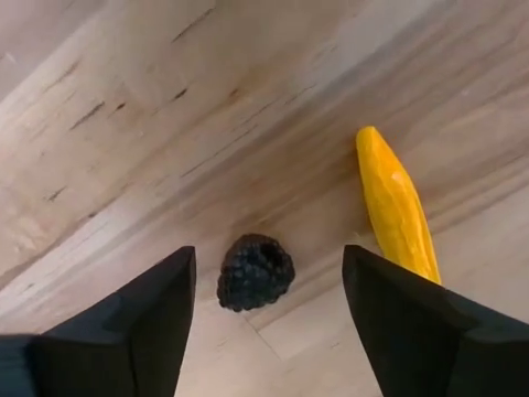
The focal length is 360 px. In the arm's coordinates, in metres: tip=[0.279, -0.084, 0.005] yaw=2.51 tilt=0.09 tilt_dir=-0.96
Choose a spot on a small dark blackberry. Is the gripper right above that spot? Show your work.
Small dark blackberry: pixel (257, 277)
Going straight down, the gripper lands at: (275, 258)
Gap right in the image ≈ -0.005 m
Gap up in the image ≈ -0.005 m
Image right, in the arm's axes = (cos(yaw), sin(yaw)) = (cos(2.51), sin(2.51)) = (-0.807, 0.590)
Image up, in the arm's axes = (-sin(yaw), cos(yaw)) = (-0.590, -0.807)
Move = gap right × image right + gap up × image up = -0.005 × (-0.807, 0.590) + (-0.005) × (-0.590, -0.807) = (0.007, 0.001) m
Goal = tip + move = (0.279, -0.084) + (0.007, 0.001) = (0.286, -0.083) m
Distance to move = √(0.007² + 0.001²) = 0.007 m
Lined up (within 0.02 m)? 0.007 < 0.02, so yes
